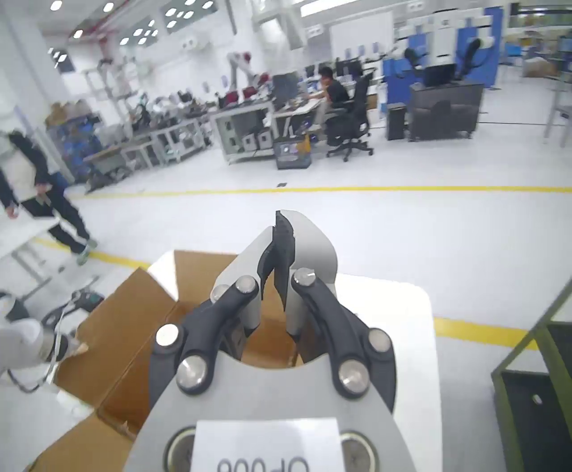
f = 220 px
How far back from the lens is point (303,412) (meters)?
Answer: Along the camera's viewing axis, point (303,412) is 0.05 m out.
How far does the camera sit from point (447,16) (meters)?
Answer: Relative to the camera, point (447,16) sits at a depth of 2.27 m.
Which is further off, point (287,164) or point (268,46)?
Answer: Looking at point (287,164) and point (268,46), the one further back is point (268,46).
